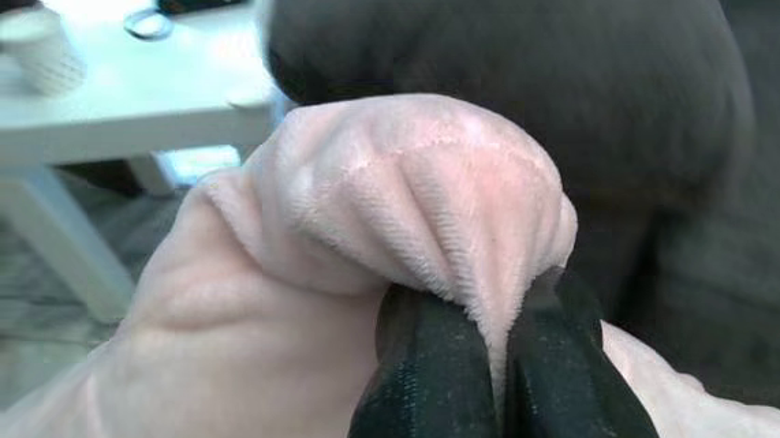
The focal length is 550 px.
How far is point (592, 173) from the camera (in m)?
0.264
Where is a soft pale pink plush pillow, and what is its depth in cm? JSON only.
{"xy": [343, 240], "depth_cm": 7.8}
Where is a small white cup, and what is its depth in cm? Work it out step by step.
Pixel: (43, 51)
Edges: (17, 62), (66, 36)
Span in pixels = sqrt((66 - 17)^2 + (62 - 36)^2) = 55 px
True span: about 5.9 cm
Depth = focal length * true span / span in pixels = 550 * 5.9 / 55 = 59.0 cm
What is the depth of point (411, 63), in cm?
23.5
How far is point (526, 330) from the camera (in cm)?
6.9
